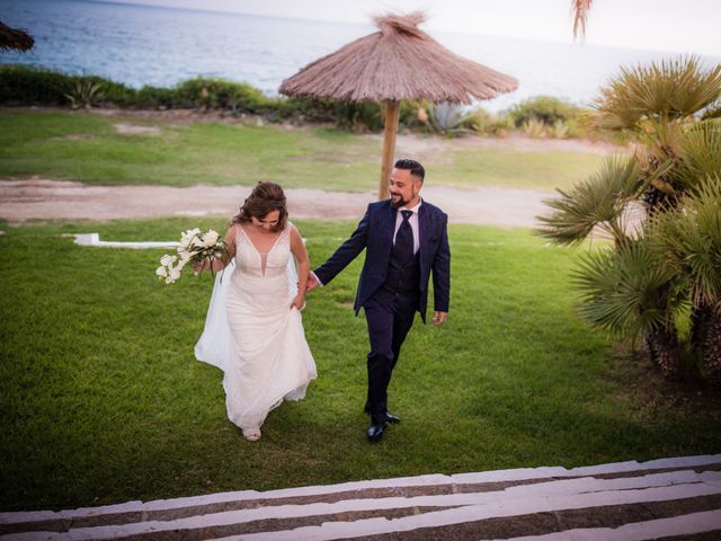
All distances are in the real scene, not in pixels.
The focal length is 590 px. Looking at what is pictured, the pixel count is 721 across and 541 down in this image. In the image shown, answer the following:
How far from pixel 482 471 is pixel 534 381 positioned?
6.42 ft

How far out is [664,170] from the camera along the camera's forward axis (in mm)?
5516

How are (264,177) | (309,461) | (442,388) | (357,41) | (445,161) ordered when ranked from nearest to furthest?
1. (309,461)
2. (442,388)
3. (357,41)
4. (264,177)
5. (445,161)

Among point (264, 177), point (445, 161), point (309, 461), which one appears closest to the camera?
point (309, 461)

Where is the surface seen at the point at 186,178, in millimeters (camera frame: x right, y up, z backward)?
(-3752, 1979, -12688)

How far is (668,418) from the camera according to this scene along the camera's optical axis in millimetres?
5422

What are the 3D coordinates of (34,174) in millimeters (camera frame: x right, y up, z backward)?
(-6481, 1914, -11695)

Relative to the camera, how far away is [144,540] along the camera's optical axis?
265cm

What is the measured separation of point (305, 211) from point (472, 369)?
6.05 m

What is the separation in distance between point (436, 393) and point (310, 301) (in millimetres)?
2337

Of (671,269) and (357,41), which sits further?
(357,41)

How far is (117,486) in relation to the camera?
395 cm

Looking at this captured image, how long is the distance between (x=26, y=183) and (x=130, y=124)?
697 cm

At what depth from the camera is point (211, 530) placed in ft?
9.09

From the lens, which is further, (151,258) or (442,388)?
(151,258)

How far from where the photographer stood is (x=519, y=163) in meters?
17.4

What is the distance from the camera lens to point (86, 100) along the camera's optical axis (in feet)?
62.0

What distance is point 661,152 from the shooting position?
5.70m

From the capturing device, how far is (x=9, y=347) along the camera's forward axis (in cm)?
545

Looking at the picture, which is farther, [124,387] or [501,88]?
[501,88]

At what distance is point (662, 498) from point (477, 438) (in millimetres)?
2039

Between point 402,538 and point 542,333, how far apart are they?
4727 millimetres

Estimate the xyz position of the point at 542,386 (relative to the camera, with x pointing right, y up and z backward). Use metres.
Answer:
(1.79, -1.14, -5.80)
